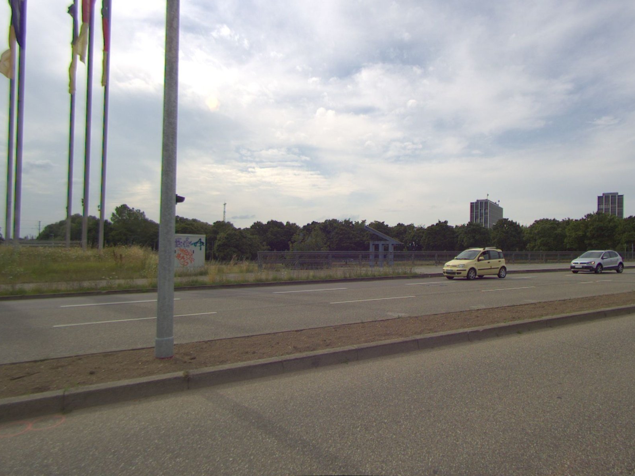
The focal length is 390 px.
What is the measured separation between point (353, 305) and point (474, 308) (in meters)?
2.86

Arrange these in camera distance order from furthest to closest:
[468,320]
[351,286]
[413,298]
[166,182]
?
[351,286] → [413,298] → [468,320] → [166,182]

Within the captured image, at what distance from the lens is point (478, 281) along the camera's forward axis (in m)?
15.4

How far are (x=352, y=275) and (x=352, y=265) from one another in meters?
0.73

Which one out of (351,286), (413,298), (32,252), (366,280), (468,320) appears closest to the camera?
(468,320)

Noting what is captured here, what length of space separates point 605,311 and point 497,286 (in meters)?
5.65

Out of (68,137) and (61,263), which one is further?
(68,137)

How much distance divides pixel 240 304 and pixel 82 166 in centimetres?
2164

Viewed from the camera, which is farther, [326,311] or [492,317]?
[326,311]

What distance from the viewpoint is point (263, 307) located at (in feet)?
31.2

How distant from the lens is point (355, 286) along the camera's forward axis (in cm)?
1444

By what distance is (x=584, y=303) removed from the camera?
26.7ft

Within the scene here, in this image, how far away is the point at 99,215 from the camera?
97.2 feet

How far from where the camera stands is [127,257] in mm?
22266

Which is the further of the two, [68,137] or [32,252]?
[68,137]

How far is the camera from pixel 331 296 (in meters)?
11.3

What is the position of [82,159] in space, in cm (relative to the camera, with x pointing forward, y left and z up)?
(2622, 1502, 485)

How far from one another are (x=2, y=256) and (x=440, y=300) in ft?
66.9

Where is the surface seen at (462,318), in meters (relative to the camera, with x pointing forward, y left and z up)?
(6.52, -2.48, -1.33)

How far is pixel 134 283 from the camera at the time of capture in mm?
15236

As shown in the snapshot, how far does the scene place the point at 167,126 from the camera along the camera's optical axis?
4455mm

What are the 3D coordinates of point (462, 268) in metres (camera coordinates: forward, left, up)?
(19.02, -7.27, -1.47)

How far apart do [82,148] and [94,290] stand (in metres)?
15.6
